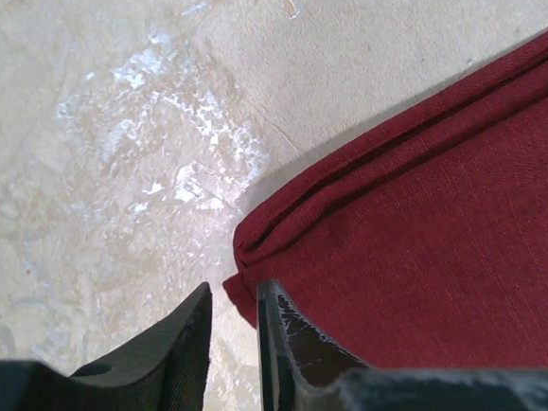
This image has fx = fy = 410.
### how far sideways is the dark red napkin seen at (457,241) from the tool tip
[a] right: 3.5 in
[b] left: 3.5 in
[a] right: 3.5 in

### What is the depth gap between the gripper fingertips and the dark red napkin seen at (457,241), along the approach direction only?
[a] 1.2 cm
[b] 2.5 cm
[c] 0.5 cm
[b] 2.5 cm

